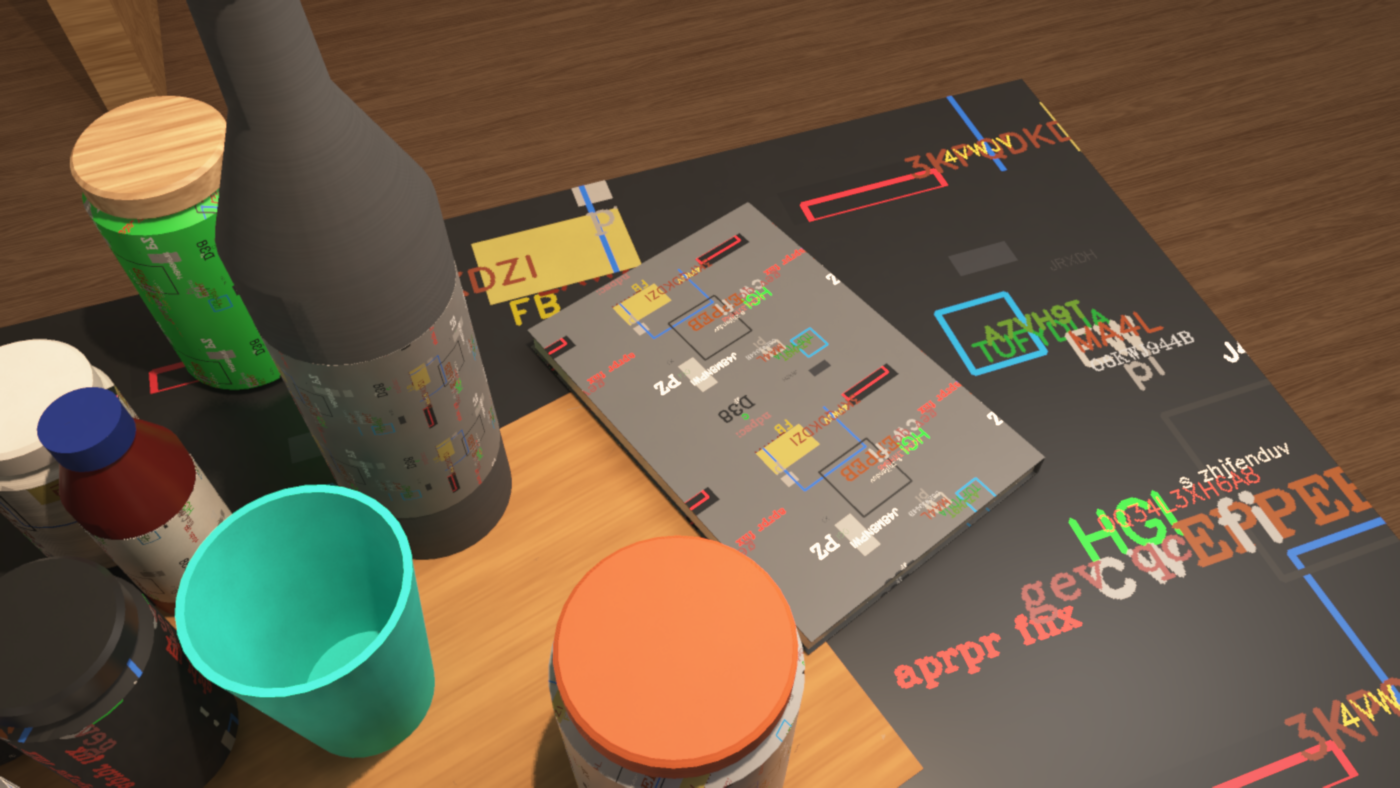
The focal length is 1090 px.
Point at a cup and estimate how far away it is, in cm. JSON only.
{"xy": [312, 617], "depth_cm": 46.1}
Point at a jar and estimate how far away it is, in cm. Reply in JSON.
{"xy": [677, 670], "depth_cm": 35.8}
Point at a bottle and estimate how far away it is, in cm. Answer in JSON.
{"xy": [130, 488], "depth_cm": 42.0}
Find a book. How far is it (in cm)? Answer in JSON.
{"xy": [785, 416], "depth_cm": 53.8}
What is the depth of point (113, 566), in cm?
50.1
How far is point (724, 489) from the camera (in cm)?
51.4
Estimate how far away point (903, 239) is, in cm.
62.9
